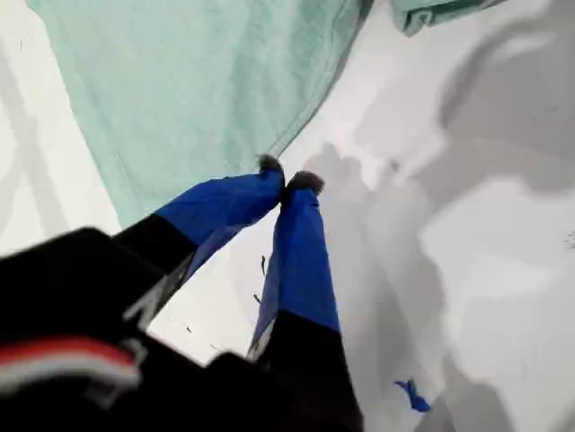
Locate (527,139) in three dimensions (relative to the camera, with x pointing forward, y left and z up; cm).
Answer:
(13.0, -7.1, 2.3)

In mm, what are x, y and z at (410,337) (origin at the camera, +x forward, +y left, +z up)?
(153, -43, -42)

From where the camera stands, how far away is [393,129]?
149mm

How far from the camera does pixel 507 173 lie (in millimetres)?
134

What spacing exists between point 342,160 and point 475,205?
4.7 cm

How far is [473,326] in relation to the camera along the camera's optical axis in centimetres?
14.2

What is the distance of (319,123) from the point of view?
0.533ft

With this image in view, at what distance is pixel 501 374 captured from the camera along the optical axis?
0.455 feet

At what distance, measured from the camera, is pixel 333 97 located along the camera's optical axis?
15.9 cm

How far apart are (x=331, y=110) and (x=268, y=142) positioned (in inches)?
1.16

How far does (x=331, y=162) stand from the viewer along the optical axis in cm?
16.1

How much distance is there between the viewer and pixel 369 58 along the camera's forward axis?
151 mm

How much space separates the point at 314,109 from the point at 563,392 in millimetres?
120

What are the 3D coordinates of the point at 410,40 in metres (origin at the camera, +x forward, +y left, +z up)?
(0.144, -0.041, 0.057)

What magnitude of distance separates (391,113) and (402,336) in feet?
0.251

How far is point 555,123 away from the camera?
4.99 inches

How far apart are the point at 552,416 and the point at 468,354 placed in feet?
0.091

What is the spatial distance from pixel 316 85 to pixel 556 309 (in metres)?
0.106
